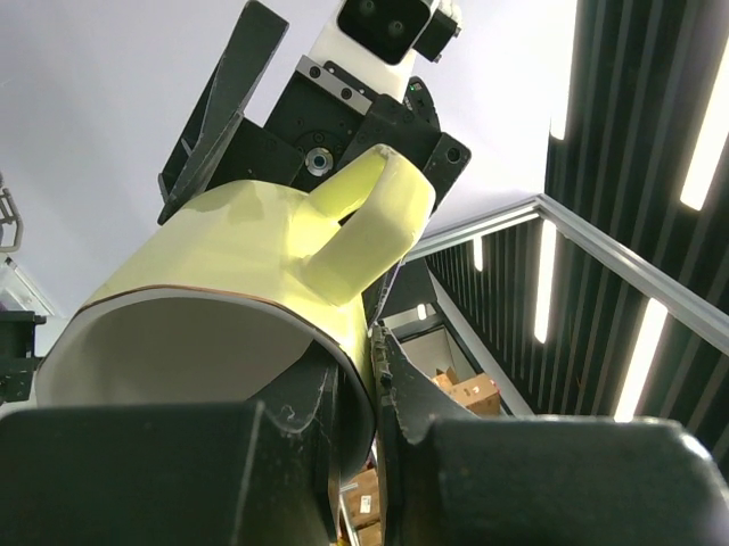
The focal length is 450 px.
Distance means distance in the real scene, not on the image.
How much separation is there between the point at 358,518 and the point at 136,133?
3.521 m

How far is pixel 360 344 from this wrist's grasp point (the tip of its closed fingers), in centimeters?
3.6

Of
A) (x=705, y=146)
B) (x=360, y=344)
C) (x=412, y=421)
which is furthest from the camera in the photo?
(x=705, y=146)

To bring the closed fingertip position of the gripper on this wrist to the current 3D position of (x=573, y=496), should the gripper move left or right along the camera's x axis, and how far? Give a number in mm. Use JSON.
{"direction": "right", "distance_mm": 16}

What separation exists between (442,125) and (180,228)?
0.685 metres

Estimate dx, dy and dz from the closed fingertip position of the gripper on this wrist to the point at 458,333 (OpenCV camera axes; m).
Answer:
(0.939, 0.556, 4.357)

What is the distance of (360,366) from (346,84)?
188 millimetres

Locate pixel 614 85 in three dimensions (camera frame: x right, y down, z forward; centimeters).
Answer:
(121.7, -93.9, 215.1)

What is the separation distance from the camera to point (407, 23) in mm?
231

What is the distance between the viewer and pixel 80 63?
547mm

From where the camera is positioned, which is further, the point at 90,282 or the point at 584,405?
the point at 584,405

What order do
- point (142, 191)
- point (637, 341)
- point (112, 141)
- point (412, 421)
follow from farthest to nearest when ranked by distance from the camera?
1. point (637, 341)
2. point (142, 191)
3. point (112, 141)
4. point (412, 421)

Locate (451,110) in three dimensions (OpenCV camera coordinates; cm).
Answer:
(14.0, -27.3, 72.6)

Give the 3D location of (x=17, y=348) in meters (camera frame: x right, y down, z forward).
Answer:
(-0.328, 0.067, 0.413)

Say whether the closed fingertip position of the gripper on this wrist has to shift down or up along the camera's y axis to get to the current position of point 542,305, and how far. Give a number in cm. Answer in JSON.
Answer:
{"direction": "down", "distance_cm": 19.7}

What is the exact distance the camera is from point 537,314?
351.9 cm

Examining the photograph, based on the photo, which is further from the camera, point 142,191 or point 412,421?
point 142,191

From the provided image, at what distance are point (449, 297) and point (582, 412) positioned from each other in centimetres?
176.6

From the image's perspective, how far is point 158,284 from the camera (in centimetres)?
9.4

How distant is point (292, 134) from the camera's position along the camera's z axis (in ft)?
0.835

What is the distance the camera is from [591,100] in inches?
93.33

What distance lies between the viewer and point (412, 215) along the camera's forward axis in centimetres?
10.3

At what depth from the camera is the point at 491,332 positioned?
14.219 feet

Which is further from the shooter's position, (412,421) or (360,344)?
(360,344)

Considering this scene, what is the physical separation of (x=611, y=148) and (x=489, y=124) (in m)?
1.964

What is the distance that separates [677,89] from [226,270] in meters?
2.379

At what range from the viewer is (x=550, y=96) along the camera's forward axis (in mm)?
765
